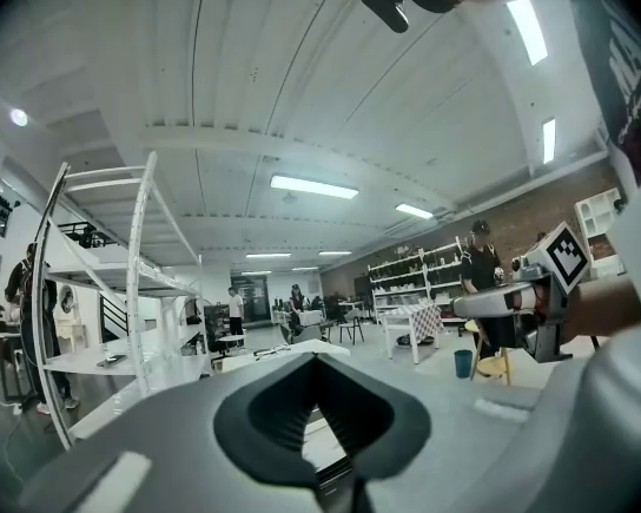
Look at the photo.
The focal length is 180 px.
(1) Compare the depth of the spot at [377, 119] and the spot at [198, 327]; which is closer to the camera?
Solution: The spot at [377, 119].
(2) How far do you reckon the spot at [323, 198] is from the spot at [198, 327], in m?
Solution: Approximately 2.78 m.
(3) Is the spot at [398, 191] more than 1.7 m from where the picture was taken?
Solution: Yes.
(4) What's the depth of the spot at [323, 198] in this frame, in m?
Solution: Approximately 3.08 m.
(5) Quick one: depth of the spot at [250, 113], in m?
Solution: Approximately 1.34 m.
(6) So how far is the spot at [250, 113] from the spot at [301, 202], in m?
Solution: Approximately 1.81 m.
(7) Hey, which is nearer the camera, the spot at [357, 255] or the spot at [301, 202]?
Solution: The spot at [301, 202].
(8) The spot at [398, 191] to the spot at [357, 255], how far, in m?
Solution: Approximately 2.85 m.
